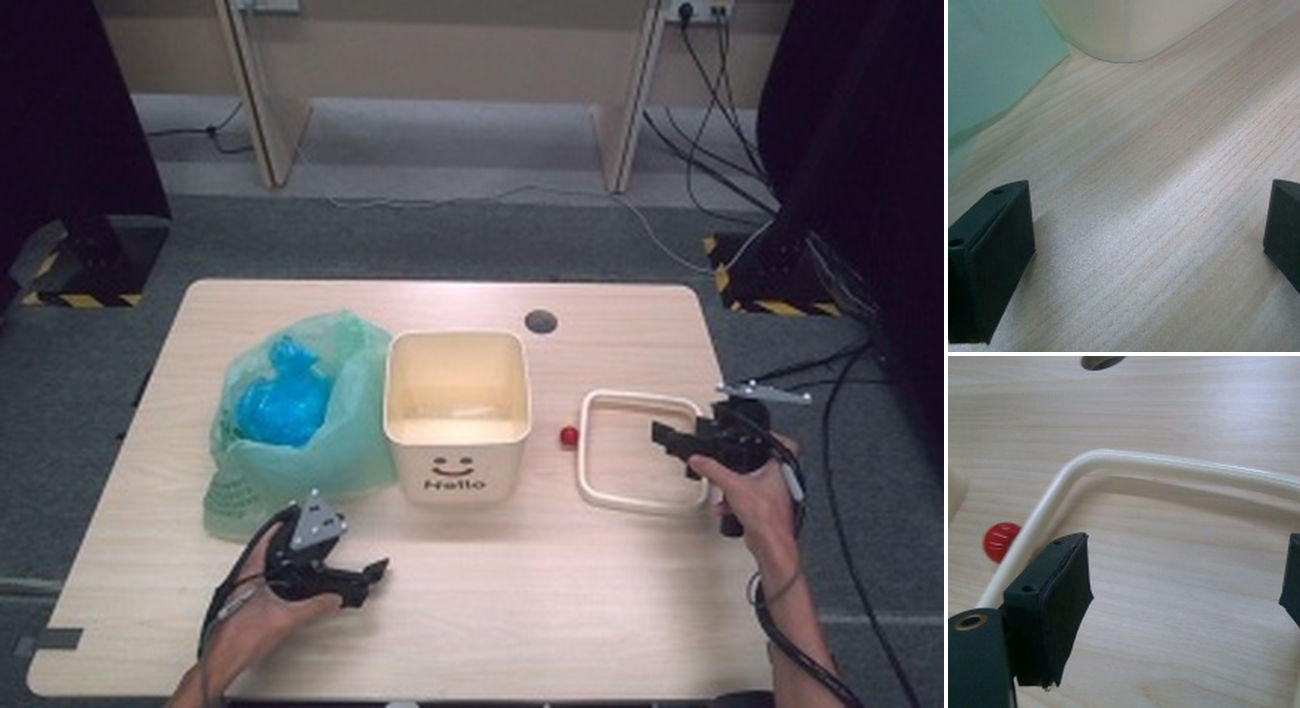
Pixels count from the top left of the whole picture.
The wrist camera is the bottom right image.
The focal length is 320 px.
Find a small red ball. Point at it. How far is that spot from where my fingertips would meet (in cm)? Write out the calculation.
Where the fingertips would meet: at (1182, 550), depth ≈ 11.2 cm
Small red ball: at (999, 538), depth ≈ 18.1 cm
Forward = object depth − fingertip depth = 18.1 − 11.2 = 6.9 cm
Right of the fingertips ≈ -9.8 cm
Down from the fingertips ≈ -0.3 cm
Distance = √(forward² + right² + down²) = √(6.9² + (-9.8)² + (-0.3)²) = 12.0 cm
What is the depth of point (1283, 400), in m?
0.216
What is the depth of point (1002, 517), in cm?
21.9
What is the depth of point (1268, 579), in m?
0.155
